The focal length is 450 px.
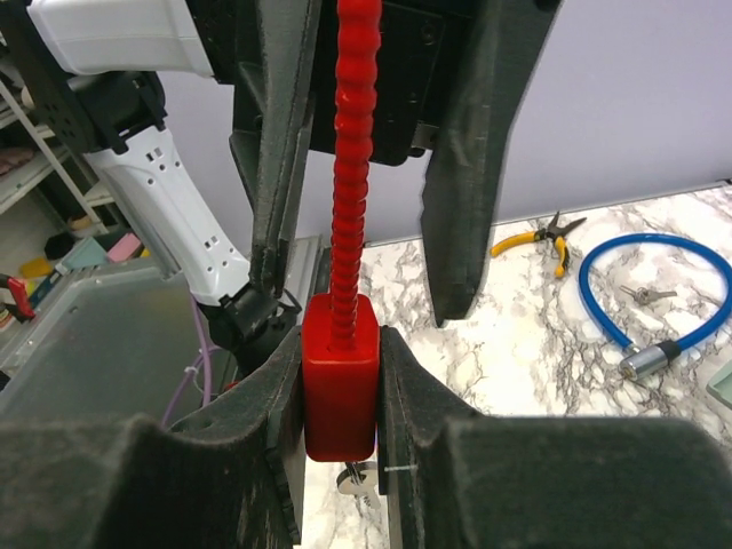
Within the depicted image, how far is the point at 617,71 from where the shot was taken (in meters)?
0.64

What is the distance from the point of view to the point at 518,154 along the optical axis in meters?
0.72

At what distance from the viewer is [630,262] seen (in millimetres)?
610

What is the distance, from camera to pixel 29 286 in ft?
7.54

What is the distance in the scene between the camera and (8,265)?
2.41 metres

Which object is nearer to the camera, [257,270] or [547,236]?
[257,270]

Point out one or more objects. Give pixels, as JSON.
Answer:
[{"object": "blue cable lock", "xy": [653, 286]}, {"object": "silver key", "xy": [364, 480]}, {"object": "red cable lock", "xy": [341, 378]}]

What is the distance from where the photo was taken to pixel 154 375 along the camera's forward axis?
0.66 m

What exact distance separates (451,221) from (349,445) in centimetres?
6.1

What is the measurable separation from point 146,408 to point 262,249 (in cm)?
62.4

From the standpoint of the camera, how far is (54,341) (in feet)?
2.58

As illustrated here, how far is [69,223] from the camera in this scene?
2.71 m

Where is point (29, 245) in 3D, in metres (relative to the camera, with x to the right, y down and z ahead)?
(-1.962, -0.187, 2.552)

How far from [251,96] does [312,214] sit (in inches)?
26.84

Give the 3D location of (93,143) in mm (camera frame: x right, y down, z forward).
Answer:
(-244, -119, 392)

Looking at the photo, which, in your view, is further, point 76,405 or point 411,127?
point 76,405

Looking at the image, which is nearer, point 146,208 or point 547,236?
point 146,208

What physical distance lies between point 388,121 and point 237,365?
551mm
